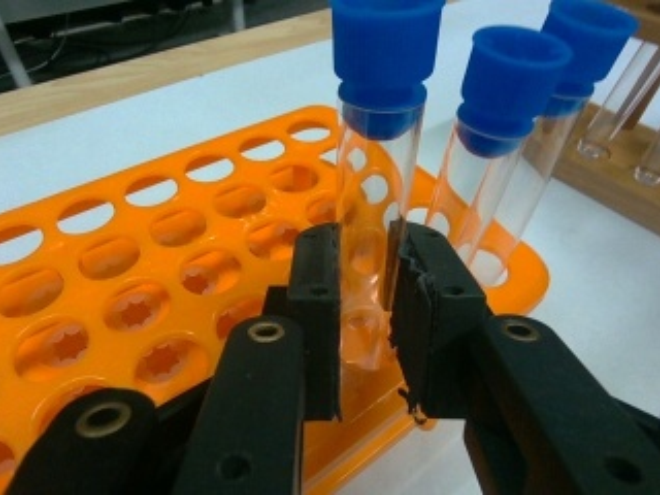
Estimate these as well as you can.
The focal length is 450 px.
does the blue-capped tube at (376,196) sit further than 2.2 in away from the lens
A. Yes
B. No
A.
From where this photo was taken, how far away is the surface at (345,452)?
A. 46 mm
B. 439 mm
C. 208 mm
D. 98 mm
D.
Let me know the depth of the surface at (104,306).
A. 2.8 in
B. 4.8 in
B.
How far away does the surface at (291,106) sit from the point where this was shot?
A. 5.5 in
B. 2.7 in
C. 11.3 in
C.
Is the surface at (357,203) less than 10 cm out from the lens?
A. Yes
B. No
A.
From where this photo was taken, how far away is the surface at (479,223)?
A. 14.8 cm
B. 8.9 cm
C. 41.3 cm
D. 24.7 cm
B.
